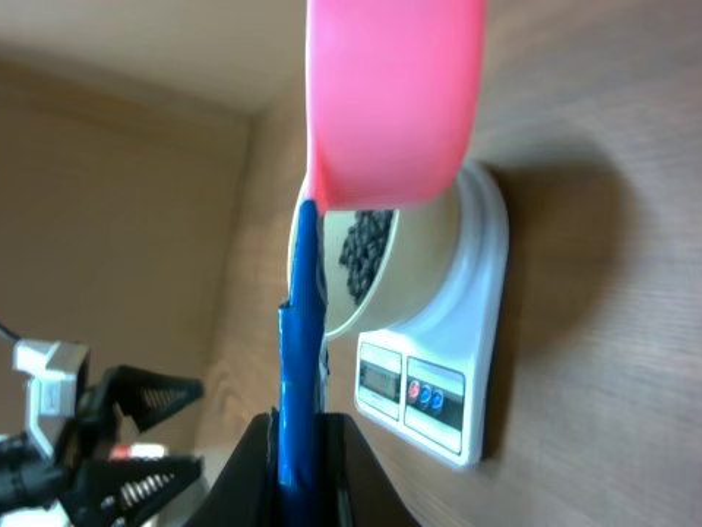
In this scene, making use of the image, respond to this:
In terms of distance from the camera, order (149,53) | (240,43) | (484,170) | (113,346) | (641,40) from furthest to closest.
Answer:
(113,346)
(149,53)
(240,43)
(484,170)
(641,40)

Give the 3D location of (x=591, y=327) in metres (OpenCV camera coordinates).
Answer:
(0.132, 0.035, 0.274)

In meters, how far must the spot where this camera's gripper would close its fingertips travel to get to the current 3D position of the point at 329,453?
0.017

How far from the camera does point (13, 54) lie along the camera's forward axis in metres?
0.887

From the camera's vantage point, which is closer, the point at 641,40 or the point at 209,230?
the point at 641,40

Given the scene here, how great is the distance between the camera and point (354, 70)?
9.8 cm

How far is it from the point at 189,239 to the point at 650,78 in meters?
0.950

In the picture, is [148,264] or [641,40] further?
[148,264]

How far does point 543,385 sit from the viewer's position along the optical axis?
0.965ft

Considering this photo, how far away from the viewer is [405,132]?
102 mm

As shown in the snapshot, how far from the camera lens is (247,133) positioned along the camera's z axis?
3.583ft

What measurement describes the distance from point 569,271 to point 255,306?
2.015 ft

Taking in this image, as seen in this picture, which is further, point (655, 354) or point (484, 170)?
point (484, 170)

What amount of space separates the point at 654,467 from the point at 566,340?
2.93 inches

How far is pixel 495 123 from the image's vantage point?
1.213 feet

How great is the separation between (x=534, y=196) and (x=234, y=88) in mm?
788

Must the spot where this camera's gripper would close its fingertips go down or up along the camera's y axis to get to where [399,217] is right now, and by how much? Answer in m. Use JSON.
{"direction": "up", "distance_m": 0.061}

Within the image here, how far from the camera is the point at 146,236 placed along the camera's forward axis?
1017 mm

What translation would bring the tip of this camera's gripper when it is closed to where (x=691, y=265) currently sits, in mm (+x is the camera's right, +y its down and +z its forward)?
(168, -34, 142)

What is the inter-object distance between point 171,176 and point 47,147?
0.256 m

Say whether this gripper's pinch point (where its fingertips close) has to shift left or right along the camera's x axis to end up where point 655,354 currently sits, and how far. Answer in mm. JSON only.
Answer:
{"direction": "right", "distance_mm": 156}

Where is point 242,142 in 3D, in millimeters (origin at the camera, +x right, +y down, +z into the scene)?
(-257, -282, 1090)

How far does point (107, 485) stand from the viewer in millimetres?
299

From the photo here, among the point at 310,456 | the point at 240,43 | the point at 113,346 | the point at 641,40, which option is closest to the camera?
the point at 310,456

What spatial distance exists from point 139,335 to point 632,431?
3.250 feet

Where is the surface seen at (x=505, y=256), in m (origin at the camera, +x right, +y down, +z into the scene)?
(0.101, -0.004, 0.326)

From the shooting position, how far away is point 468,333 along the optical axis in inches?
12.72
